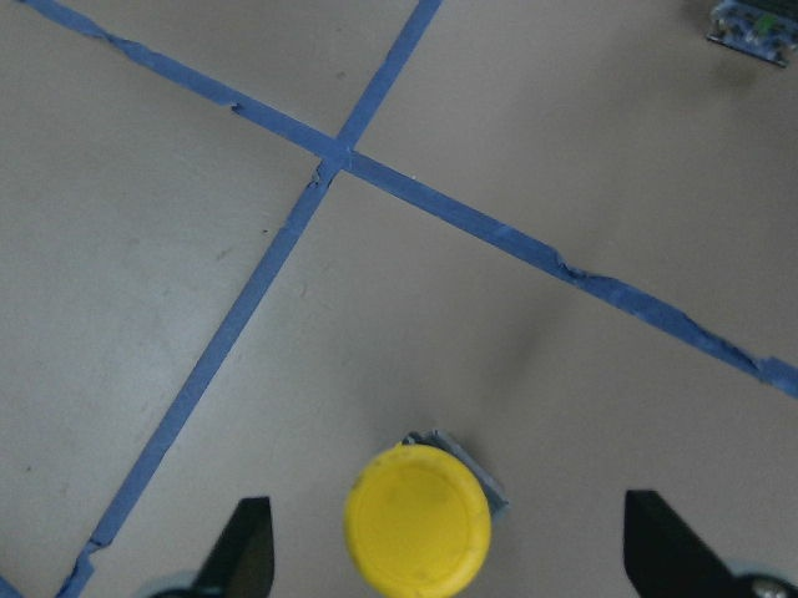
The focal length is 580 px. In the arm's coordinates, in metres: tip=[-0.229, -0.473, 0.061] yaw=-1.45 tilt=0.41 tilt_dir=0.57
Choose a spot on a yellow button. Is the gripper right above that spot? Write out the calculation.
Yellow button: at (417, 520)
Where the gripper would land: (444, 507)
Offset right in the picture: about -0.006 m
Offset up in the picture: about -0.002 m
Picture right, in the arm's axes = (cos(yaw), sin(yaw)) = (cos(-1.45), sin(-1.45)) = (0.121, -0.993)
Picture up, in the arm's axes = (-sin(yaw), cos(yaw)) = (0.993, 0.121)
Move = offset right * picture right + offset up * picture up = -0.006 * (0.121, -0.993) + (-0.002) * (0.993, 0.121) = (-0.003, 0.006) m
Goal = tip + move = (-0.229, -0.473) + (-0.003, 0.006) = (-0.232, -0.467) m
Distance to move = sqrt((-0.003)^2 + 0.006^2) = 0.007 m
Lined up (within 0.02 m)? 0.007 < 0.02, so yes
